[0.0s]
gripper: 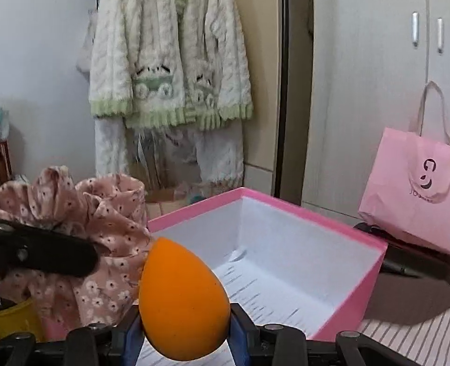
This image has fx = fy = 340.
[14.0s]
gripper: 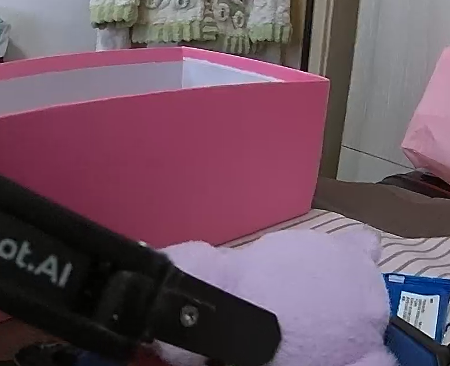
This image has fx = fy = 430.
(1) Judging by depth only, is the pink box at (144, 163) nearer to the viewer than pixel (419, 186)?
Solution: yes
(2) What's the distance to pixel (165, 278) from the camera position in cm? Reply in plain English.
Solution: It's about 9.2 cm away.
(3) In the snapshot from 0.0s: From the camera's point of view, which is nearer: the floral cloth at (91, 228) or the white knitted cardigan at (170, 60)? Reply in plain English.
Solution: The floral cloth sits closer.
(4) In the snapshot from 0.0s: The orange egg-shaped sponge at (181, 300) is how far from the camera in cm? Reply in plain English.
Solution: It's about 11.1 cm away.
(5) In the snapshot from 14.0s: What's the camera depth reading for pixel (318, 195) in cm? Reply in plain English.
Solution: Roughly 34.2 cm.
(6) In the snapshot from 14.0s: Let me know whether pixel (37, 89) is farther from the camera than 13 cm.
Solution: yes
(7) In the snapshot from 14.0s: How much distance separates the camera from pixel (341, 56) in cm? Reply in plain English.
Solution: Around 96.0 cm.
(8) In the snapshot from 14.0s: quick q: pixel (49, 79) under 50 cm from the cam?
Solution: yes
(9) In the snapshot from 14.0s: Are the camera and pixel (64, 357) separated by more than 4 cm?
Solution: yes
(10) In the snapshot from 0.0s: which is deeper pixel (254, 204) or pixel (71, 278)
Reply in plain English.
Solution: Pixel (254, 204), by depth.
